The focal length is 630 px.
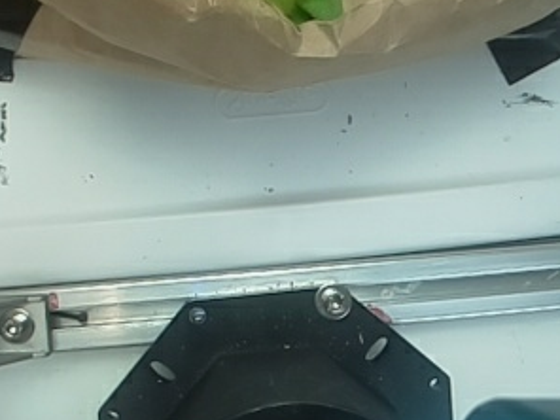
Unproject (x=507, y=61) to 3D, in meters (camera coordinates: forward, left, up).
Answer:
(0.284, -0.099, 0.064)

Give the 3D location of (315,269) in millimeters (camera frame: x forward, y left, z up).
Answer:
(286, -16, -27)

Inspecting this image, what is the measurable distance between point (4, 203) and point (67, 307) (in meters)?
0.056

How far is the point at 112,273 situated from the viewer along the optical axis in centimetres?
27.9

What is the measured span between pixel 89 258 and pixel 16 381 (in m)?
0.076

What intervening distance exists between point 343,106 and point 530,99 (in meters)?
0.085

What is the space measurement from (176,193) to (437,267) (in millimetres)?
123

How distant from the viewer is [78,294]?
0.920 ft

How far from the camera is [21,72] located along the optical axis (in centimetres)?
27.4

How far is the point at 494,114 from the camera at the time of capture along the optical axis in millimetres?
294

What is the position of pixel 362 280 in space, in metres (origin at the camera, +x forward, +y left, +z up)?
(0.288, -0.037, -0.032)

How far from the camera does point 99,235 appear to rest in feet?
0.912

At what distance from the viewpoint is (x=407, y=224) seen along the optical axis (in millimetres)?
289

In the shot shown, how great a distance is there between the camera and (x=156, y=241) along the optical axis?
28.0 cm

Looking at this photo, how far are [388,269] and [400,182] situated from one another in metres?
0.039

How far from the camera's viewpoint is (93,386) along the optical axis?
0.952ft

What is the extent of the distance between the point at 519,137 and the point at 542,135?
0.035ft

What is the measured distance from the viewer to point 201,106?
0.281m
